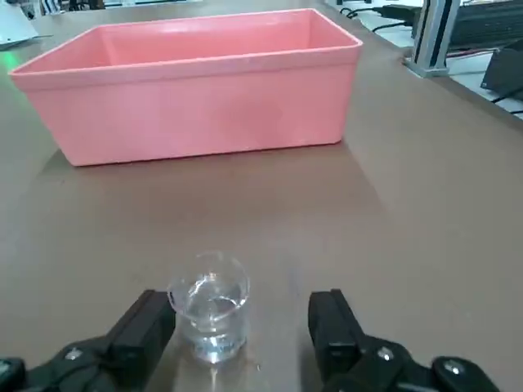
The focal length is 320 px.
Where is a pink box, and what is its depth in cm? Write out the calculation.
Pixel: (193, 86)
Edge pixels: (30, 100), (354, 73)
Span in the image = sqrt((354 - 30)^2 + (100 - 73)^2) = 325 px
Physical span ≈ 30.1 cm
Depth = focal length * physical span / span in the image = 320 * 30.1 / 325 = 29.6 cm
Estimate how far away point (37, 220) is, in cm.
27.6
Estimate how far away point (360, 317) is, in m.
0.19
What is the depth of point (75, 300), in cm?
20.8
